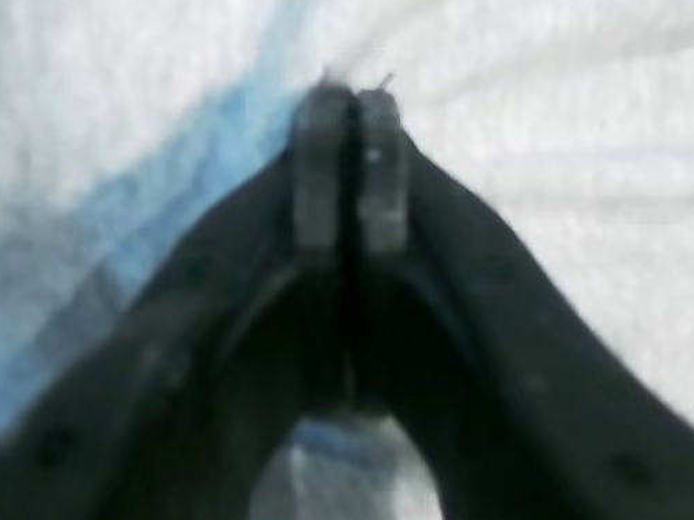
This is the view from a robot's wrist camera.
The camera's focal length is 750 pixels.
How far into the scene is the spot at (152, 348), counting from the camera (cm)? 8.8 cm
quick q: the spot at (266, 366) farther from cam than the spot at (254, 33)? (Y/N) N
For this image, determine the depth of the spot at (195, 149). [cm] 13.3 cm
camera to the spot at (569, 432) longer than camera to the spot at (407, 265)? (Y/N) N
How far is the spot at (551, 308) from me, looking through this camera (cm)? 9.4 cm
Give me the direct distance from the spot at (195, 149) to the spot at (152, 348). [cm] 5.4 cm
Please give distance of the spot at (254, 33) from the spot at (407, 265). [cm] 5.6 cm
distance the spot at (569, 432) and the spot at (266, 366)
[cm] 4.4 cm
